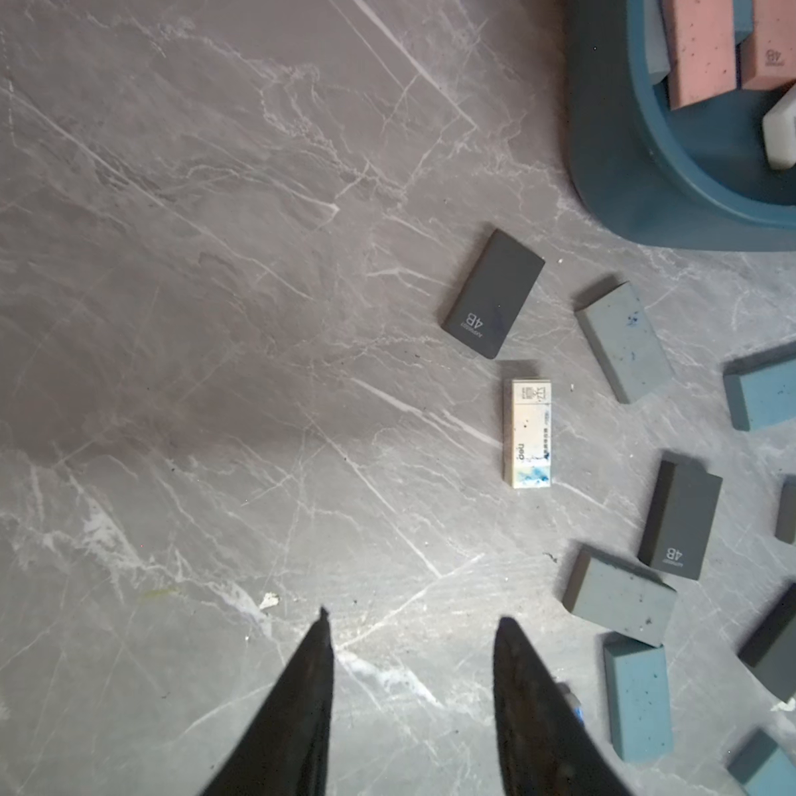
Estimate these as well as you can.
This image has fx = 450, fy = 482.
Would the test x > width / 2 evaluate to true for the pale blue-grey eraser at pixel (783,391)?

yes

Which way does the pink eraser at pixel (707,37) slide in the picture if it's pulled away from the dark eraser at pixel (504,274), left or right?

right

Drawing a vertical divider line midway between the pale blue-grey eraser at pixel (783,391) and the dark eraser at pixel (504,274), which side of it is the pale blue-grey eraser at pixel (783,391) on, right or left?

right

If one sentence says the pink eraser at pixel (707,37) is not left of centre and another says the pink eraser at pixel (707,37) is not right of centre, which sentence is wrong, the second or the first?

the second

